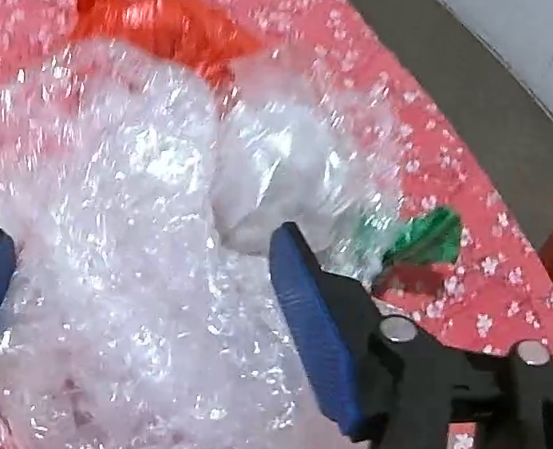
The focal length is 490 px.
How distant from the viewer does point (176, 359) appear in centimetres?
12.3

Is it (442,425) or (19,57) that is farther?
(19,57)

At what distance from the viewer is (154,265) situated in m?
0.127

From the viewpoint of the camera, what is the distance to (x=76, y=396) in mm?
121

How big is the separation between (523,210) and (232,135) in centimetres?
113.6

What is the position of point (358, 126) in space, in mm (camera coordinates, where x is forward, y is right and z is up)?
(196, 34, 38)

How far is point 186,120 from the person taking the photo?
5.53 inches

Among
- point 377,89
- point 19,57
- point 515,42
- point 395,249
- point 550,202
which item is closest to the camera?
point 395,249

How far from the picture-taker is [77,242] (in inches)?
4.95

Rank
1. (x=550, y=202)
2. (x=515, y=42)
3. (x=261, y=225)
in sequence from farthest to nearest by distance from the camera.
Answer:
(x=515, y=42), (x=550, y=202), (x=261, y=225)

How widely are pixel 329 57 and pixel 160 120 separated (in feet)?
0.803

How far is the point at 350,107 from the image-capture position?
0.653ft

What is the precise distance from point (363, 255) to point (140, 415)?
9.5 centimetres

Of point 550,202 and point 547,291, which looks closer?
point 547,291

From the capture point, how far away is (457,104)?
50.76 inches

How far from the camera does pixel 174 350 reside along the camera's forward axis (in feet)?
0.403

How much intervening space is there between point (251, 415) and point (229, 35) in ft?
0.647

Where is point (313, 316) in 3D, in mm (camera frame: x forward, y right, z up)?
(96, 8, -18)

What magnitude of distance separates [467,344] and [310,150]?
0.483 ft

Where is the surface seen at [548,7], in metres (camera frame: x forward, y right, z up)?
(1.258, 0.891, 0.580)

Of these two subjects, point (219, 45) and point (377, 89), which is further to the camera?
point (377, 89)

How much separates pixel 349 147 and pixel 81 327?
0.364ft

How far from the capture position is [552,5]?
1241mm
